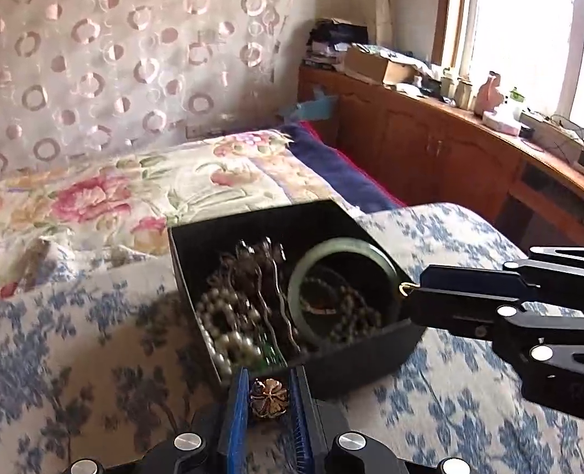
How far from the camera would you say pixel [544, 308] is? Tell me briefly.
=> Close to 275mm.
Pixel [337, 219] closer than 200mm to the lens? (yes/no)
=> no
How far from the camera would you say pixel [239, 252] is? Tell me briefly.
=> Looks like 239mm.
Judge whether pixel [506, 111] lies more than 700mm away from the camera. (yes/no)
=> yes
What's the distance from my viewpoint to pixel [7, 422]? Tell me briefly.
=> Somewhere near 134mm.
